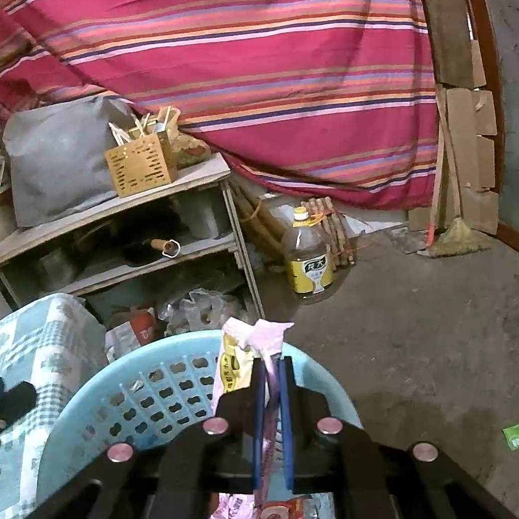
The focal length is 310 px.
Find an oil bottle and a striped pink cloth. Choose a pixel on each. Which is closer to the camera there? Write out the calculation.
Oil bottle: pixel (307, 253), depth: about 103.6 cm
Striped pink cloth: pixel (295, 62), depth: about 87.1 cm
Depths: 87.1 < 103.6
Closer: striped pink cloth
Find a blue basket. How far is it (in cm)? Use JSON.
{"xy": [158, 389], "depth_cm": 28.4}
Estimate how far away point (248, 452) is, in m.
0.072
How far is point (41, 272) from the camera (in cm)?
78.6
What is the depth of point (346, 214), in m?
1.332
